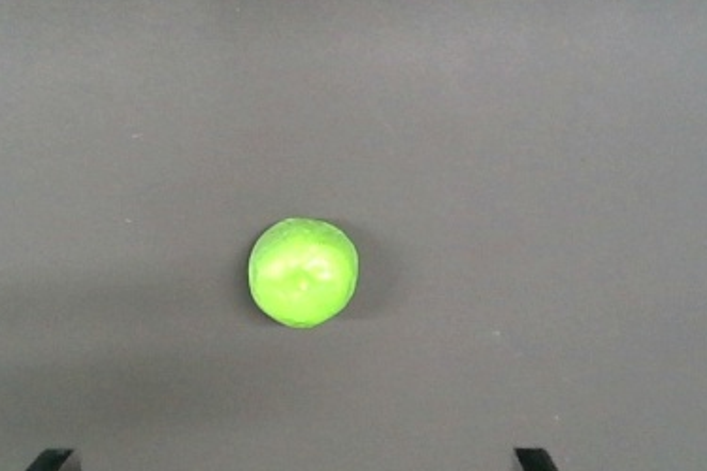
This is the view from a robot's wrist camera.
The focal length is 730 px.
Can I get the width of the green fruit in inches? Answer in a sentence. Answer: It measures about 2.9 inches.
